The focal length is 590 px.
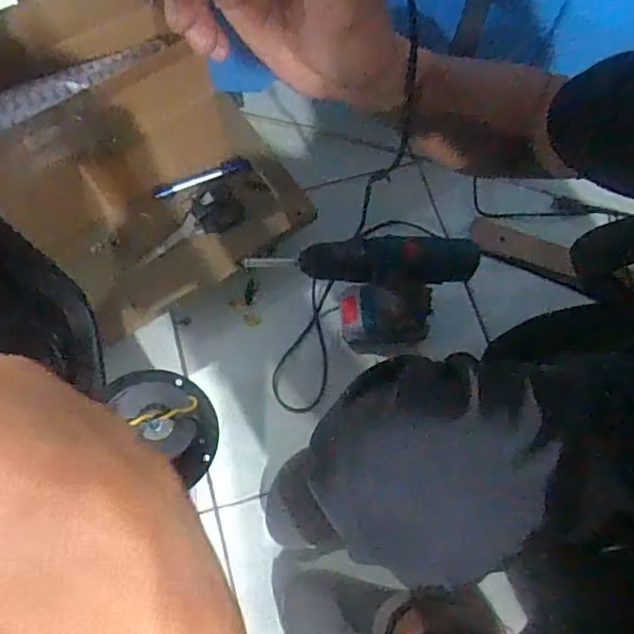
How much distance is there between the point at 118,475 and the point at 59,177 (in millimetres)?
616

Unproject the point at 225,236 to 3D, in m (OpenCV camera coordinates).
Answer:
(-0.117, -0.104, 0.762)

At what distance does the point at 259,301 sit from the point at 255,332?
4.4 centimetres

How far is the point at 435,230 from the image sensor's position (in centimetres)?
87.0

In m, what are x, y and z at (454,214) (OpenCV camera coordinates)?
(0.200, -0.149, 0.863)

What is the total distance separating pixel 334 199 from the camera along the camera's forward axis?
0.826 metres

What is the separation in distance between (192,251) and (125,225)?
0.091 metres

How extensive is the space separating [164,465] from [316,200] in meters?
0.693

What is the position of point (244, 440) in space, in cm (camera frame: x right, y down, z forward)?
(-9.1, 15.6, 74.8)

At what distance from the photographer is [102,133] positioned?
0.649 metres

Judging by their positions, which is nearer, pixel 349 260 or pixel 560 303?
pixel 349 260

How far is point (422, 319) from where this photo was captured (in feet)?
2.531

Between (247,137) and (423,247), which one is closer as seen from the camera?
(423,247)

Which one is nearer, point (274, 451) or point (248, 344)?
point (274, 451)

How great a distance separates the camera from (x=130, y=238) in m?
0.765

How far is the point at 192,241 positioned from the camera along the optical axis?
0.760m

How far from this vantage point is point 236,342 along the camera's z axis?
822 mm

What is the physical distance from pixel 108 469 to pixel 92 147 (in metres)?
0.597

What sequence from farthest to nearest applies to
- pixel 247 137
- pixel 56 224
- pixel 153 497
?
1. pixel 247 137
2. pixel 56 224
3. pixel 153 497

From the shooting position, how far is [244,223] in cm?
76.1

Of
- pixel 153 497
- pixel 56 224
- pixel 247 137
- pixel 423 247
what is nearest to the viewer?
pixel 153 497

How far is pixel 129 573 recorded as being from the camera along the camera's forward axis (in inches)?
5.39

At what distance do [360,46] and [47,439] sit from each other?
0.206 m
